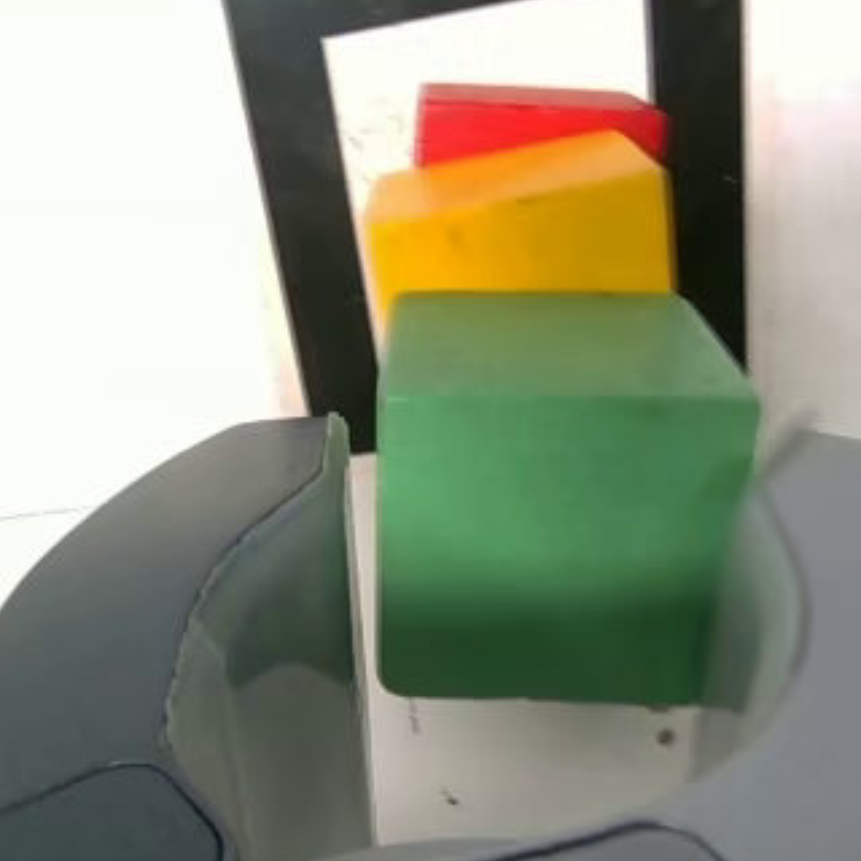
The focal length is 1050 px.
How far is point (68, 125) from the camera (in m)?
0.215
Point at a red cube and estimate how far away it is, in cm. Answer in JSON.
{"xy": [536, 122], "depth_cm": 17.2}
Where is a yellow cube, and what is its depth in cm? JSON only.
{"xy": [520, 216], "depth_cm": 14.4}
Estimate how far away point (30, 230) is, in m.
0.225
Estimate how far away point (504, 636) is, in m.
0.112
